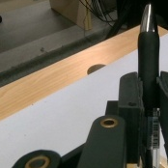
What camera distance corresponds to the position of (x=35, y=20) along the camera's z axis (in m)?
1.951

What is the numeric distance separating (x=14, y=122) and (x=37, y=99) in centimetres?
7.0

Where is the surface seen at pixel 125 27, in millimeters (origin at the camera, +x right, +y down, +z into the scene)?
(306, -423, 1533)

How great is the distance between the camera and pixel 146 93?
0.091 metres

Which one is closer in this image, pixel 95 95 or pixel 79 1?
pixel 95 95

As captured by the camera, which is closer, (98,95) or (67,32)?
(98,95)

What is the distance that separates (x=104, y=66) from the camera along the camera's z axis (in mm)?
453

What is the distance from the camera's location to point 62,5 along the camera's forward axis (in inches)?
75.81

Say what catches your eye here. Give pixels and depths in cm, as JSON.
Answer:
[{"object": "black pen", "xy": [150, 54], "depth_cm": 8.9}]

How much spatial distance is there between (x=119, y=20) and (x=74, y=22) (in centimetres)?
53.8

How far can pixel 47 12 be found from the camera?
206.7 cm

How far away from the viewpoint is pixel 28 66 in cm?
149.1

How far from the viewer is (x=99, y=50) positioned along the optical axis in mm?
497

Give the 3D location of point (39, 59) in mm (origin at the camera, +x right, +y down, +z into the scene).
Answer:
(-298, -171, 1534)

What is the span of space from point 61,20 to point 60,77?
1.590m

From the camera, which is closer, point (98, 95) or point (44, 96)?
point (98, 95)

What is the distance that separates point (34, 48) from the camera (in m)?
1.635

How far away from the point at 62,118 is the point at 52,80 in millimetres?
117
